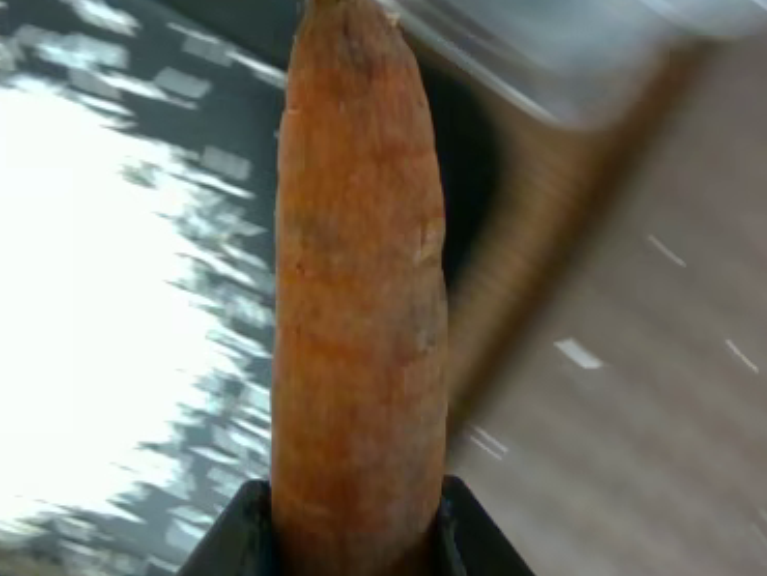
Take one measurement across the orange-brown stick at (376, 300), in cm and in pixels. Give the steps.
True size ≈ 1.8 cm
Edge pixels: (278, 300), (444, 300)
Apparent size = 444 − 278 = 166 px
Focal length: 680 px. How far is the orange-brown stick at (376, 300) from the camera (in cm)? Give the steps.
Depth = focal length × true size / apparent size = 680 × 1.8 / 166 = 7.4 cm
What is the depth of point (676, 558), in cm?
22.1
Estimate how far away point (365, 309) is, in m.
0.069
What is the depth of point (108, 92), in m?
0.187
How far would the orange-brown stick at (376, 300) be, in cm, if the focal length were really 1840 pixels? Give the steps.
Depth = focal length × true size / apparent size = 1840 × 1.8 / 166 = 20.0 cm
